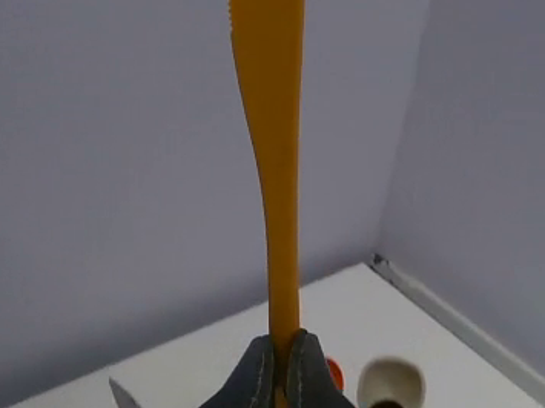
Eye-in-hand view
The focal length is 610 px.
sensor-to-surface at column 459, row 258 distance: 705 mm
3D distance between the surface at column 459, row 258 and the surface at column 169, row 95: 386 mm
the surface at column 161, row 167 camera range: 562 mm
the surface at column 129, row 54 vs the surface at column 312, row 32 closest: The surface at column 129, row 54
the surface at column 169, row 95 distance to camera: 532 mm
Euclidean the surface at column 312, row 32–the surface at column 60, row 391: 412 mm
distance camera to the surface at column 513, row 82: 594 mm
